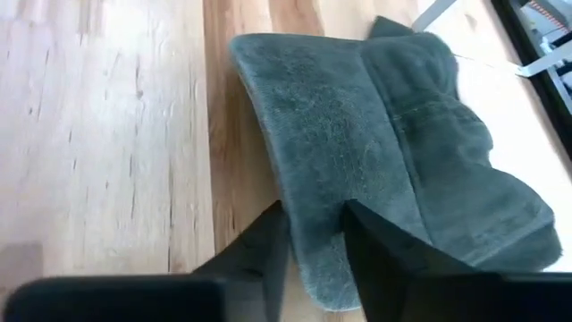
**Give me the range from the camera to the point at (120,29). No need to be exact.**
0.14m.

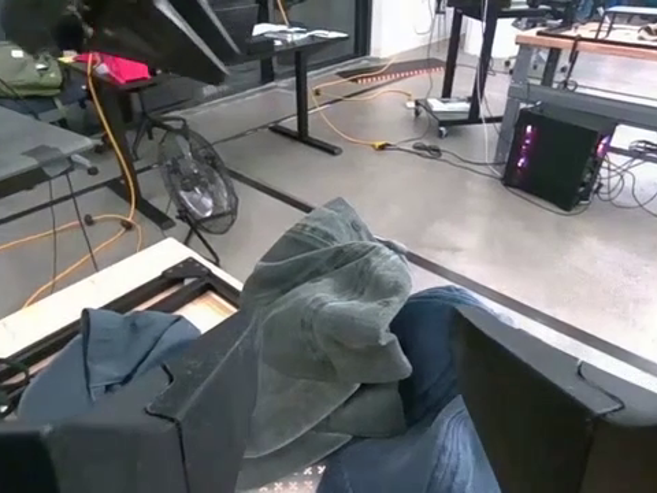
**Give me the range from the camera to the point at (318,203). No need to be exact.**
2.62m.

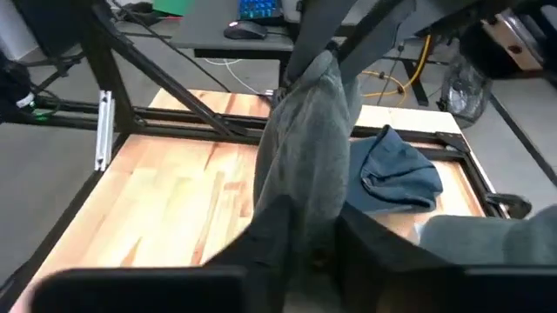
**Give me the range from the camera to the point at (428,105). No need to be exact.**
2.17m.

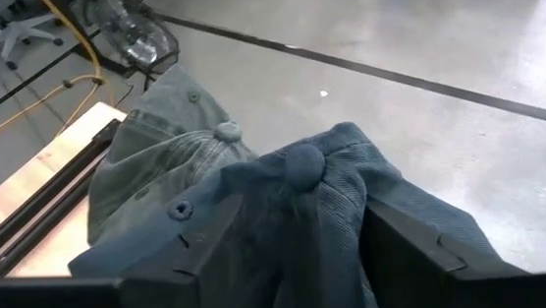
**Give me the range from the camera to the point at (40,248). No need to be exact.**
0.50m.

